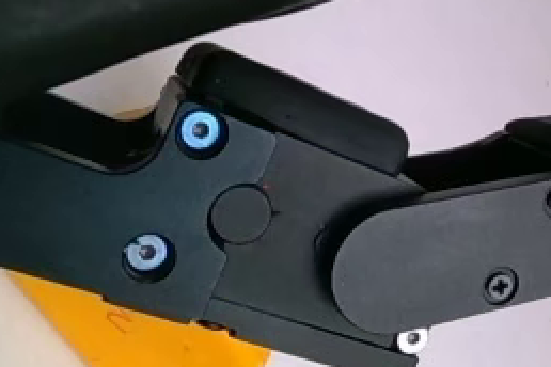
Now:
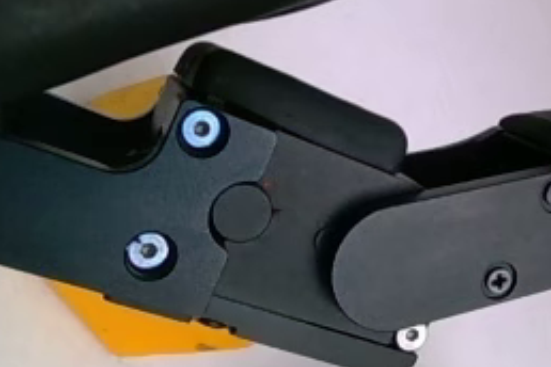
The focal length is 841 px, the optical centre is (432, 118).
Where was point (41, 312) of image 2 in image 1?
[33, 340]
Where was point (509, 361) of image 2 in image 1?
out of view
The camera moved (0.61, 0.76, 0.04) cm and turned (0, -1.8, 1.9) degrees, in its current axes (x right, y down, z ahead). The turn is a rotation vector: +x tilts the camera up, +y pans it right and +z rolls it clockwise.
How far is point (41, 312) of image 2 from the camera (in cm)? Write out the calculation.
In image 1: (33, 340)
Lens distortion: small
Corrected for the turn = (33, 340) rotated by (0, 1.8, -1.9) degrees = (72, 349)
Shift in y = 349 - 312 = 37 px
Pixels from centre = 349 - 118 = 231 px
Depth = (focal length * move down - pixels from centre * move ahead) / shift = (841 * 0.76 - 231 * 0.04) / 37 = (639.16 - 9.24) / 37 = 629.92 / 37 = 17.0 cm
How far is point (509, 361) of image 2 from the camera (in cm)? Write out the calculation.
In image 1: out of view, so can't triangulate
Depth: about 36.4 cm
